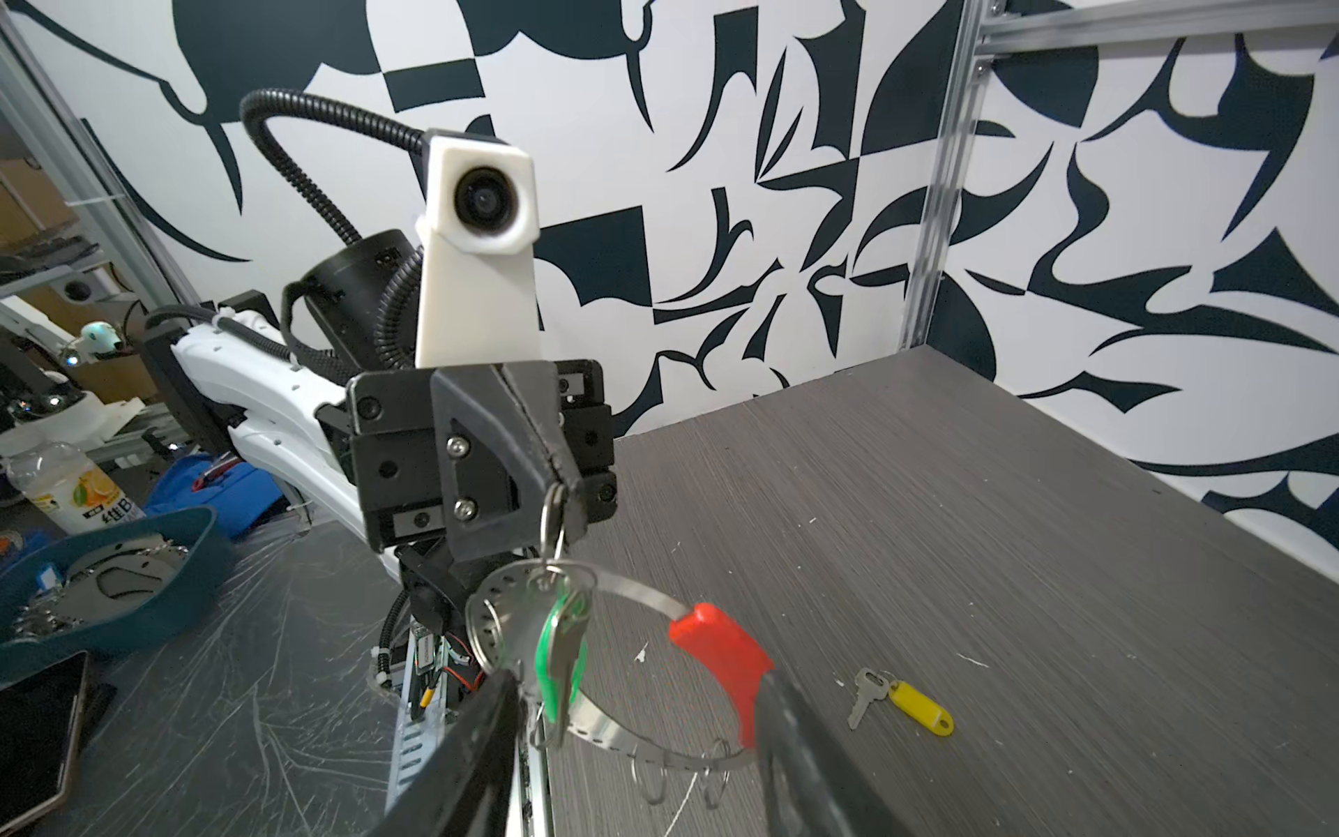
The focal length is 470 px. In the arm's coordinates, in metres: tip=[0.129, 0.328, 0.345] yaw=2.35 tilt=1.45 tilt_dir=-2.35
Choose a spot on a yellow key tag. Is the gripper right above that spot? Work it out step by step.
Yellow key tag: at (920, 706)
Where the gripper would land: below the image
Gap right in the image ~ 0.191 m
Gap up in the image ~ 0.145 m
Image right, in the arm's axes = (cos(yaw), sin(yaw)) = (cos(2.35), sin(2.35)) = (-0.703, 0.711)
Image up, in the arm's axes = (-sin(yaw), cos(yaw)) = (-0.711, -0.703)
Move = gap right * image right + gap up * image up = 0.191 * (-0.703, 0.711) + 0.145 * (-0.711, -0.703) = (-0.237, 0.034) m
New position = tip + move = (0.129, 0.328) + (-0.237, 0.034) = (-0.108, 0.362) m
Distance to move = sqrt((-0.237)**2 + 0.034**2) = 0.239 m
Lined up (within 0.02 m)? 0.239 >= 0.02, so no
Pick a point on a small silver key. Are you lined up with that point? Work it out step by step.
Small silver key: at (861, 692)
Where the gripper would land: below the image
Gap right in the image ~ 0.150 m
Gap up in the image ~ 0.161 m
Image right, in the arm's axes = (cos(yaw), sin(yaw)) = (cos(2.35), sin(2.35)) = (-0.703, 0.711)
Image up, in the arm's axes = (-sin(yaw), cos(yaw)) = (-0.711, -0.703)
Move = gap right * image right + gap up * image up = 0.150 * (-0.703, 0.711) + 0.161 * (-0.711, -0.703) = (-0.220, -0.007) m
New position = tip + move = (0.129, 0.328) + (-0.220, -0.007) = (-0.091, 0.321) m
Distance to move = sqrt((-0.220)**2 + (-0.007)**2) = 0.220 m
Lined up (within 0.02 m)? 0.220 >= 0.02, so no
